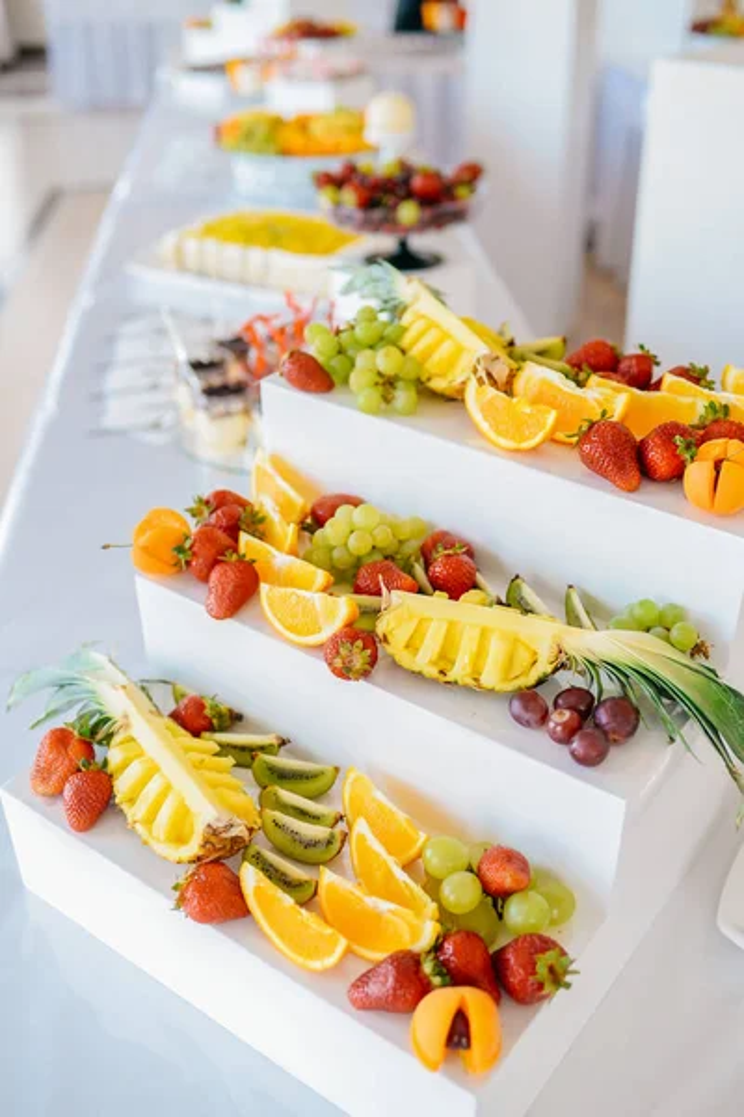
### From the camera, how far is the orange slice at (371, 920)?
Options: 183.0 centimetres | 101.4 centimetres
101.4 centimetres

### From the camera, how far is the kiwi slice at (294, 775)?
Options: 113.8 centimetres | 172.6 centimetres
113.8 centimetres

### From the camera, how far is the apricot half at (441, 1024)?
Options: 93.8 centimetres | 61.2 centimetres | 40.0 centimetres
93.8 centimetres

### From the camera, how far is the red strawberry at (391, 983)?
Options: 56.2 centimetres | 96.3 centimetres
96.3 centimetres

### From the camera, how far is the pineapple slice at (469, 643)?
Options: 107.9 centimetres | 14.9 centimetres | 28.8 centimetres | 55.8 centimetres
107.9 centimetres

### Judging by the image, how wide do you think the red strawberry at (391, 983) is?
3.0 centimetres

